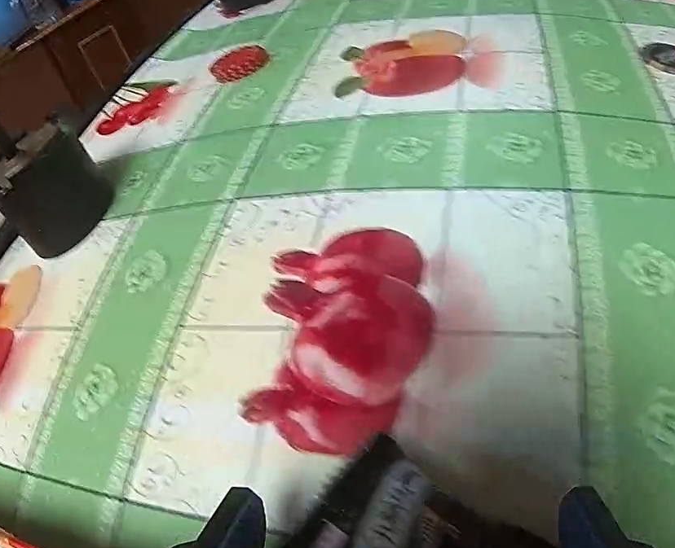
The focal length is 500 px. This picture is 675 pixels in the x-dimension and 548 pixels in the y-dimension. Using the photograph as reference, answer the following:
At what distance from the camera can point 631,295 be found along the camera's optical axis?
144 millimetres

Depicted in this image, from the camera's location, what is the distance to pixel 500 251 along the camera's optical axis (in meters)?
0.169

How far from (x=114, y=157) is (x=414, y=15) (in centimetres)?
22.2

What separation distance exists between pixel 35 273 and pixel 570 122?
0.283 m

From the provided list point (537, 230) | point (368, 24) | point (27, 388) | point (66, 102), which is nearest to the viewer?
point (537, 230)

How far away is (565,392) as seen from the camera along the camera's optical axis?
0.427 feet

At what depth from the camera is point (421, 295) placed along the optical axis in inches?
6.50

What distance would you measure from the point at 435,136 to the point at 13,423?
8.93 inches

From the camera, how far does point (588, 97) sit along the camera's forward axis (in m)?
0.219

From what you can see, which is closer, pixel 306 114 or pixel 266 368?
pixel 266 368

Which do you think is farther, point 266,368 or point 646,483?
point 266,368

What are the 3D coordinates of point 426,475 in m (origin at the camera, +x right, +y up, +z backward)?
(0.023, -0.054, -0.126)

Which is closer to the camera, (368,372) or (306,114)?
(368,372)

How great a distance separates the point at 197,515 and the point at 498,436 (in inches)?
3.65

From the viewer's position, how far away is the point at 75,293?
0.722 feet

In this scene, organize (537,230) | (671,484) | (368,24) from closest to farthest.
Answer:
(671,484) < (537,230) < (368,24)

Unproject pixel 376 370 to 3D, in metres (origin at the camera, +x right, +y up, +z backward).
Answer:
(0.012, -0.029, -0.151)

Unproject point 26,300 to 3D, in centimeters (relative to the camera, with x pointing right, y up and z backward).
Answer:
(-16.7, -0.6, -23.2)

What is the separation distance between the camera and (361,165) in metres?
0.218

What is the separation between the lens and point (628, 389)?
0.410 feet

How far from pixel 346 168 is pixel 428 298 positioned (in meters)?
0.082

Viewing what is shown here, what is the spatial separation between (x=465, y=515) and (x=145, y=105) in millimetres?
337

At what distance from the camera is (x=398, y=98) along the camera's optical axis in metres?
0.249
